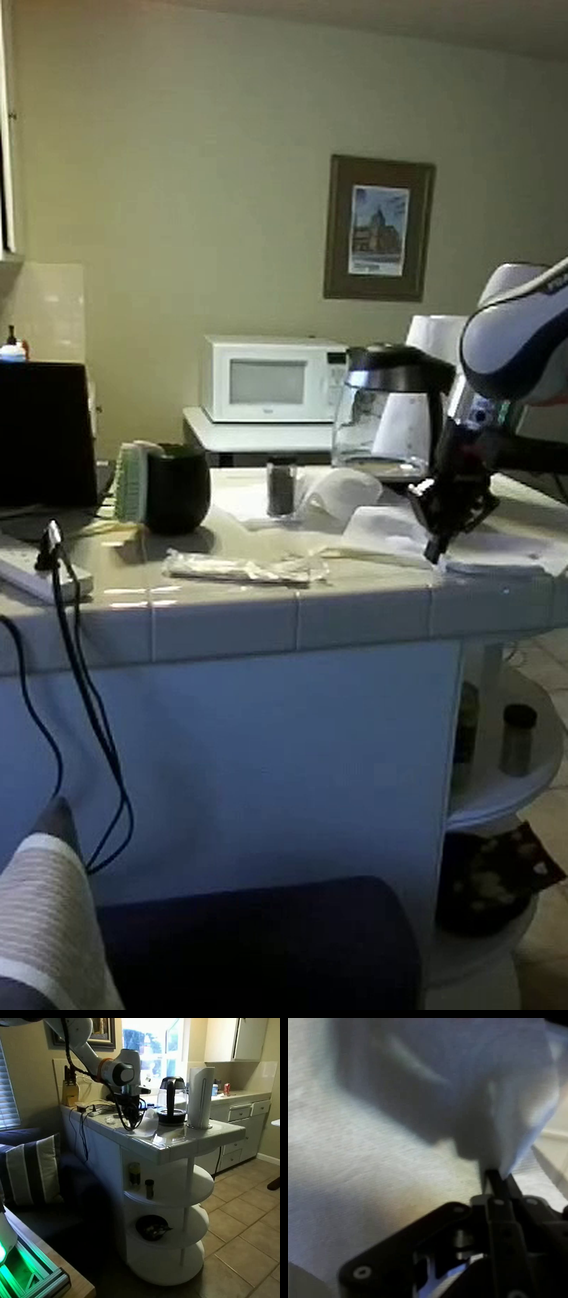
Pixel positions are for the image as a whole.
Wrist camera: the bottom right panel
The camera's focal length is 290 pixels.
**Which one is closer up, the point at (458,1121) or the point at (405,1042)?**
point at (405,1042)

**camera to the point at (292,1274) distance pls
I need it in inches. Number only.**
7.5

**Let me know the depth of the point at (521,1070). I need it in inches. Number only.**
5.4

